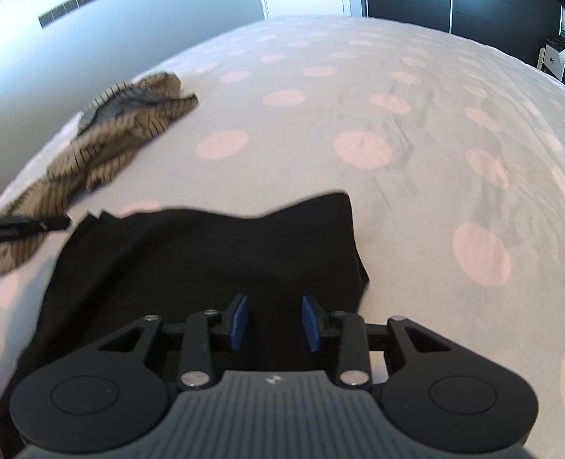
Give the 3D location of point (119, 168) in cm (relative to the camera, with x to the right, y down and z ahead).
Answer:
(-24.2, -9.2, 34.5)

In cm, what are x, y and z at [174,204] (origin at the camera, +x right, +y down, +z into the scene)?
(-11.9, -2.8, 28.3)

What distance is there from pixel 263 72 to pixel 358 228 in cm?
44.7

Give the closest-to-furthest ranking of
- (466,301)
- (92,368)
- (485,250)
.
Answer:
1. (92,368)
2. (466,301)
3. (485,250)

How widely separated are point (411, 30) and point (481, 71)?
48.3 cm

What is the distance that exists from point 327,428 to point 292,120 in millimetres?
373

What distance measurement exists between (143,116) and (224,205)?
243mm

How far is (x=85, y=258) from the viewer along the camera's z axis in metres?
0.203

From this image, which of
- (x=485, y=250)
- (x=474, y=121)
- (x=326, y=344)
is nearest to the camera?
(x=326, y=344)

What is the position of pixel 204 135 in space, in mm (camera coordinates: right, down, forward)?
(-113, -137, 367)

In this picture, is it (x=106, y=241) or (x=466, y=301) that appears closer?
(x=466, y=301)

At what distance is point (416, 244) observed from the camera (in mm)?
218

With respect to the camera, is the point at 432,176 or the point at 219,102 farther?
the point at 219,102

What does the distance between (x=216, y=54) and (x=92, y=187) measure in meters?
0.622

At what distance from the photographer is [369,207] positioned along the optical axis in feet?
0.818

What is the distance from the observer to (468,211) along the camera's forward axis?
232mm

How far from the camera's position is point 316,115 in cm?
36.6

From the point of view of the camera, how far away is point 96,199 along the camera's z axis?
0.320 metres

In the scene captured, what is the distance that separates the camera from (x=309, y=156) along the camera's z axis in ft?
1.005

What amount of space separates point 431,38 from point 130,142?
1.069m

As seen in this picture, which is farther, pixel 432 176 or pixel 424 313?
pixel 432 176

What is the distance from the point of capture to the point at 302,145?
0.321 metres

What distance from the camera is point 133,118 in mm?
348
